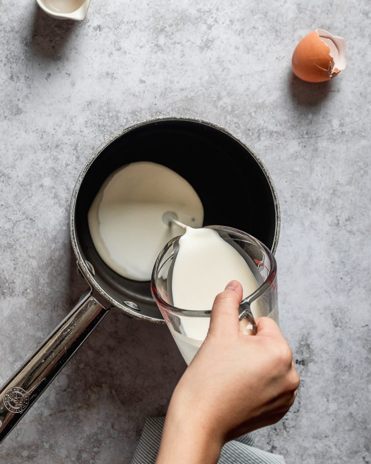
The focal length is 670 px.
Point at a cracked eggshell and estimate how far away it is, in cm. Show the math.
Pixel: (319, 56)
Edge pixels: (294, 72), (344, 40)
Size in pixels = sqrt((344 - 294)**2 + (72 - 40)**2) = 59 px
Actual size ~ 5.2 cm
Depth = focal length * actual size / size in pixels = 670 * 5.2 / 59 = 59.1 cm
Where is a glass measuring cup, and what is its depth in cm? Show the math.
Pixel: (199, 320)
Edge pixels: (162, 315), (276, 263)
Size in pixels = sqrt((276 - 162)**2 + (315 - 263)**2) = 125 px
Actual size ~ 8.8 cm
Depth = focal length * actual size / size in pixels = 670 * 8.8 / 125 = 47.2 cm
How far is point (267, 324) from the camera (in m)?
0.43
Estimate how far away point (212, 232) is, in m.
0.53
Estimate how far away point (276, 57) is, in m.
0.61
